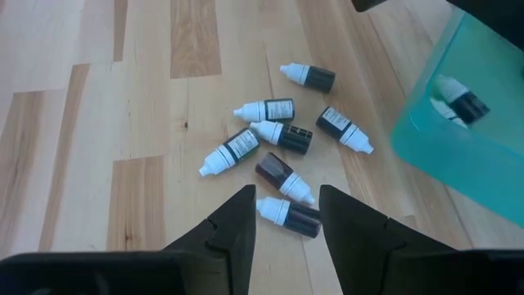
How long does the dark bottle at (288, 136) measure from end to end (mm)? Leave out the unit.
48
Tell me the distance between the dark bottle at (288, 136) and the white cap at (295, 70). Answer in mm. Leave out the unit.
65
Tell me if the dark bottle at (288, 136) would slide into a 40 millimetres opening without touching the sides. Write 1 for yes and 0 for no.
1
